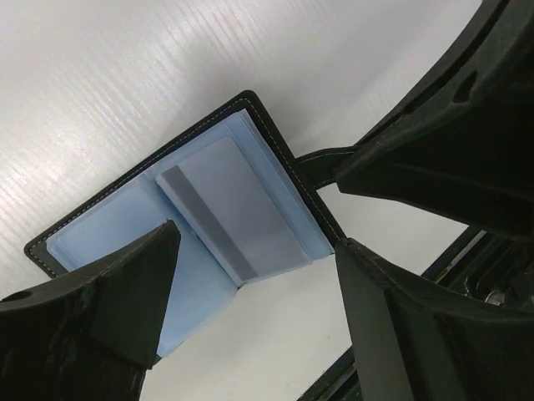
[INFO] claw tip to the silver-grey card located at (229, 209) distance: 0.040 meters
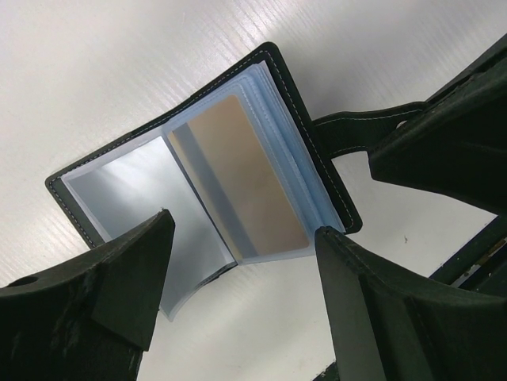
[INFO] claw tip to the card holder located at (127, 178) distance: 0.084 meters
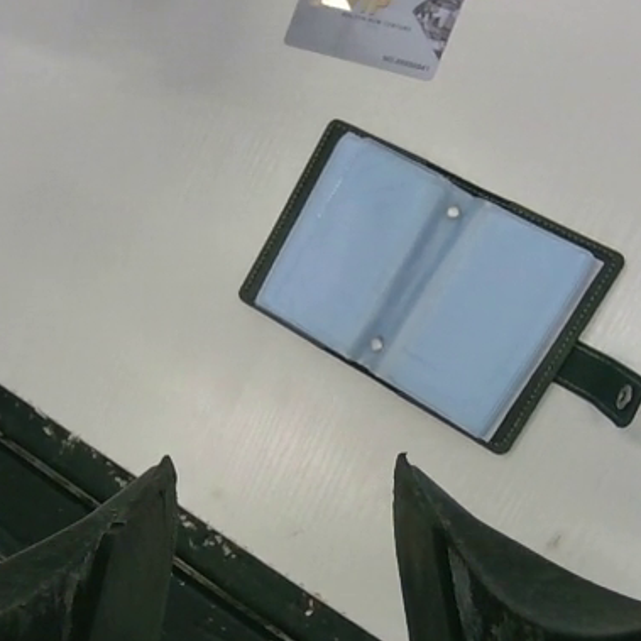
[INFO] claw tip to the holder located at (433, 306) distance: 0.186 meters
